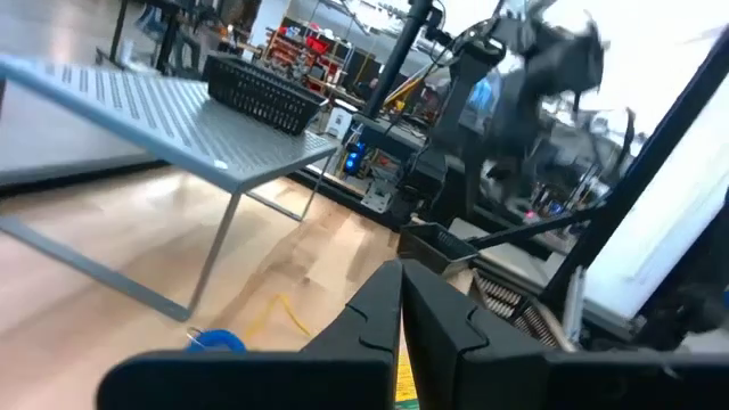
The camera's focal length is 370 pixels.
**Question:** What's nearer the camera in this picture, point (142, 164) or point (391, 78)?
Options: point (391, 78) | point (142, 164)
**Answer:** point (142, 164)

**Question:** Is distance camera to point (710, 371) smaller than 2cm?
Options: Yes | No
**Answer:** No

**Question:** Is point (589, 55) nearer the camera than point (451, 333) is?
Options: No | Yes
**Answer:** No

